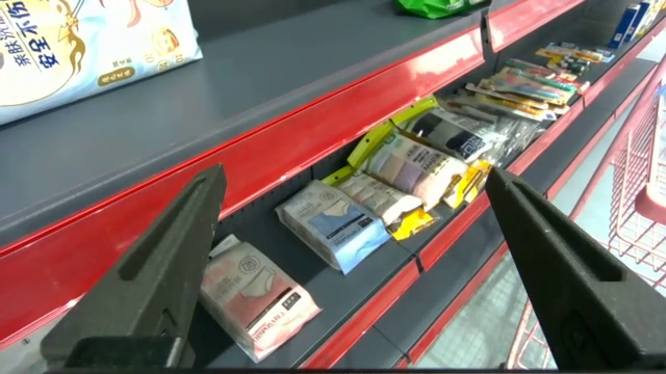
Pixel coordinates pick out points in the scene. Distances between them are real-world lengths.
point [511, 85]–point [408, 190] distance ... 0.62 m
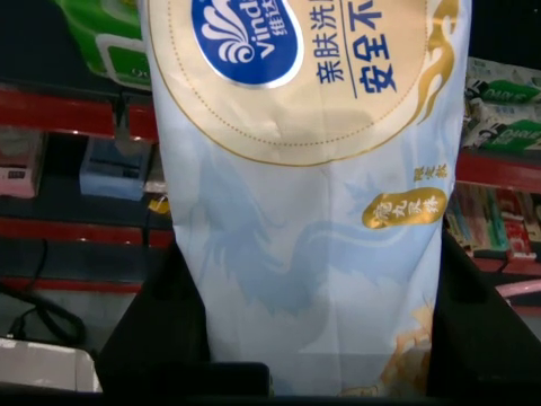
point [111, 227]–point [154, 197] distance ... 0.10 m
